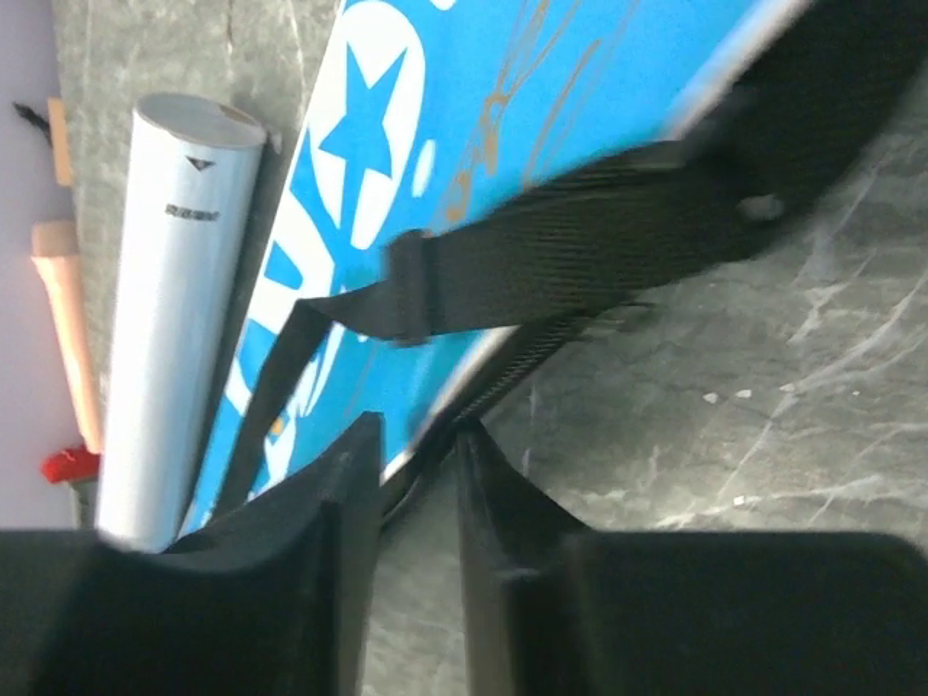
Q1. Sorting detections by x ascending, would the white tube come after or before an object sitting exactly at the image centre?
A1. before

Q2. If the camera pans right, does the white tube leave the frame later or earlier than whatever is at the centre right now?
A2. earlier

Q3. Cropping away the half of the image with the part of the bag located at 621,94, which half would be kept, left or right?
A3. left

